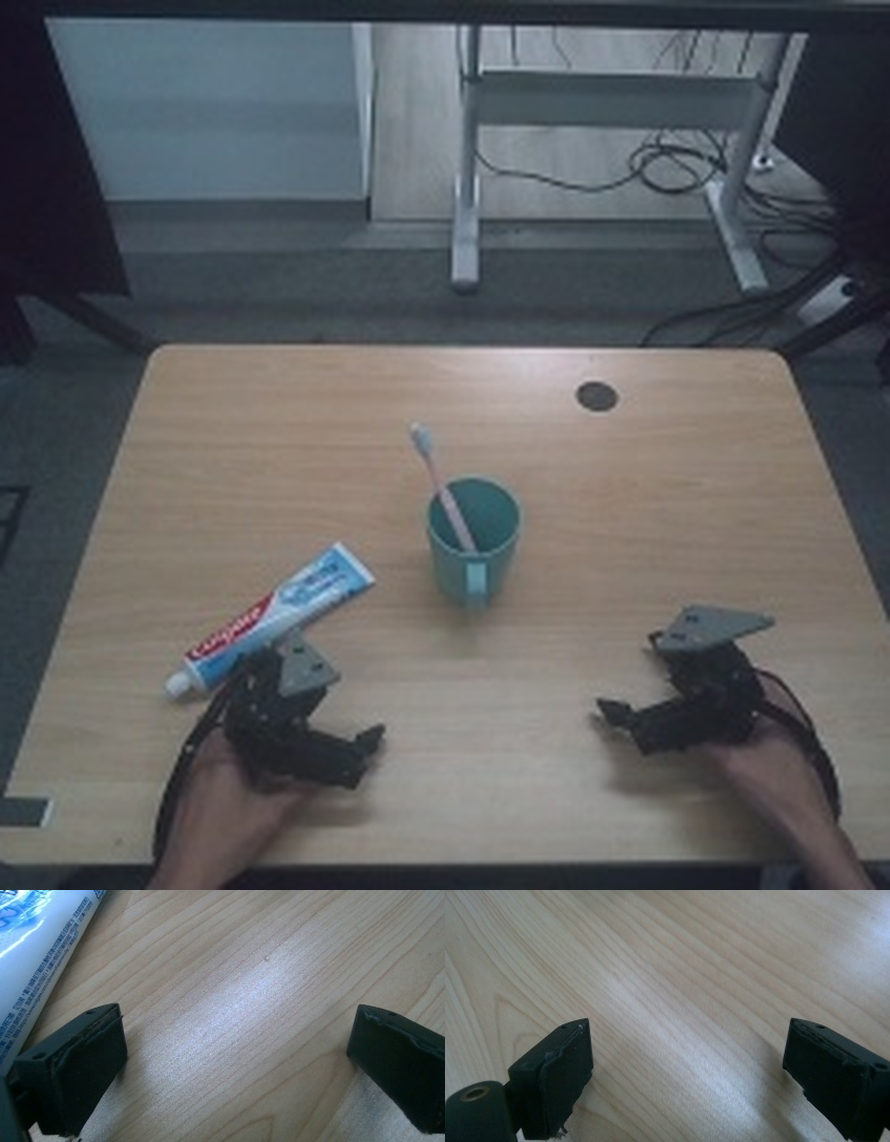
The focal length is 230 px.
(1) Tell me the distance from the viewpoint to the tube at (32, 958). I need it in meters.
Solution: 0.091 m
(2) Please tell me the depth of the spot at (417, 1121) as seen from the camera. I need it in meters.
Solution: 0.061 m
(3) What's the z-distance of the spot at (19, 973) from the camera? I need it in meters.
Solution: 0.086 m
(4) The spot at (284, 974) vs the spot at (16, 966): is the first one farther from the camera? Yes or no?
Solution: Yes
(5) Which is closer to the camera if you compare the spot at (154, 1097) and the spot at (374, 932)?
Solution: The spot at (154, 1097)
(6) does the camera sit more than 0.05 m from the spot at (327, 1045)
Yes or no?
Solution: Yes
